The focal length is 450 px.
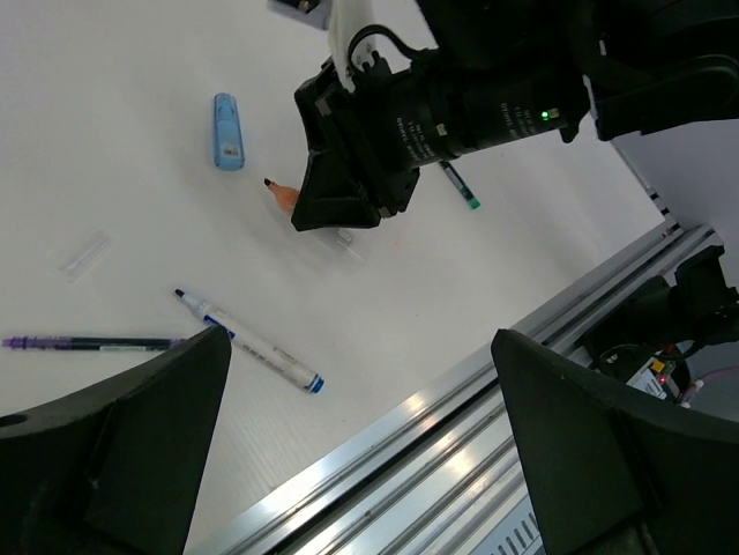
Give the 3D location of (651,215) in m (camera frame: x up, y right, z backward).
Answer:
(0.101, 0.428, -0.680)

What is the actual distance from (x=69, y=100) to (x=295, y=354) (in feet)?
0.960

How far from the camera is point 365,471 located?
36.9cm

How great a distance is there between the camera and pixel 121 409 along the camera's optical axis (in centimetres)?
8.4

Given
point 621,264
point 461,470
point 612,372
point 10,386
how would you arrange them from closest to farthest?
point 10,386, point 461,470, point 612,372, point 621,264

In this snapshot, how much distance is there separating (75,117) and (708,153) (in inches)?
33.12

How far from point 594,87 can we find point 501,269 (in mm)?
317

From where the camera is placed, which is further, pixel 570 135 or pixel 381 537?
pixel 381 537

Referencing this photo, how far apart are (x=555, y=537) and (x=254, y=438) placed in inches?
11.06

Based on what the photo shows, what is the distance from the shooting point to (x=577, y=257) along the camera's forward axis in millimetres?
573

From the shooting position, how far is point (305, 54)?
513 millimetres

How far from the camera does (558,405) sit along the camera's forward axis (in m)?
0.099

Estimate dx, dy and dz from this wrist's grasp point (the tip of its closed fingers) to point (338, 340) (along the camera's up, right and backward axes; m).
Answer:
(-0.033, -0.027, -0.250)

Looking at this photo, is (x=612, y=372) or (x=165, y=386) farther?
(x=612, y=372)

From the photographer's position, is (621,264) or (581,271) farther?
(621,264)

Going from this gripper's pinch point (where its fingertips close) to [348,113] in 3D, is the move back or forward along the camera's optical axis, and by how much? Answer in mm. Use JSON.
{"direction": "forward", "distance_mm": 106}

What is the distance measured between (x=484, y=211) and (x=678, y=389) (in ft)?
1.076

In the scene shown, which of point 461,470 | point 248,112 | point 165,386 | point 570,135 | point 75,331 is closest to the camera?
point 165,386

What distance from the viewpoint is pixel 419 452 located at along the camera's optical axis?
393mm

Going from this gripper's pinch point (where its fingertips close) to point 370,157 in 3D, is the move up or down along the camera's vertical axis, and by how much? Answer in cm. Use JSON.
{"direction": "up", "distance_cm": 9.3}

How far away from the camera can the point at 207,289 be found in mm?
370

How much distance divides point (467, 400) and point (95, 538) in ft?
1.278

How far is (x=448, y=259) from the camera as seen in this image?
19.06 inches

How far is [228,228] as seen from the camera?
0.396 metres

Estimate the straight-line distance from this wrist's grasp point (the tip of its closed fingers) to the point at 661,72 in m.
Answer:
0.174

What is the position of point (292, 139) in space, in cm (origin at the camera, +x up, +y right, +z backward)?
(14.6, -8.1, -46.1)

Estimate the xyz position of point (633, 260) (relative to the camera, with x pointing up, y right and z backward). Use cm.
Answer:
(3.0, 37.0, -63.1)
